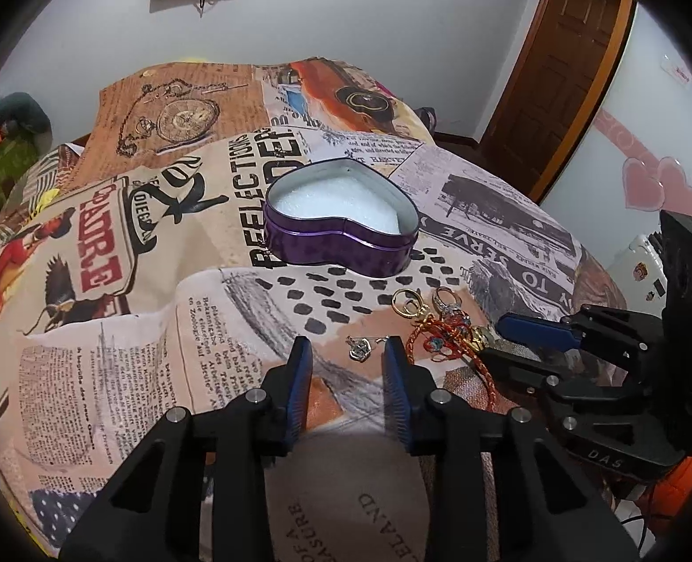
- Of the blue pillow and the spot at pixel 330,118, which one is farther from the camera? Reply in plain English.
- This image doesn't seem to have a blue pillow in it.
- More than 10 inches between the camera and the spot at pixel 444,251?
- no
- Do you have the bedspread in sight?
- yes
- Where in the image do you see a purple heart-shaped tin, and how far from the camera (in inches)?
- 339,226, 6 inches
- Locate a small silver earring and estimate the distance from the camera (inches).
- 360,348, 5 inches
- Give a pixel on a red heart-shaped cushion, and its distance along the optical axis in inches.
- This image doesn't seem to have a red heart-shaped cushion in it.
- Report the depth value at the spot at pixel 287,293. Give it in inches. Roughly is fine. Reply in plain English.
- Looks like 6 inches.
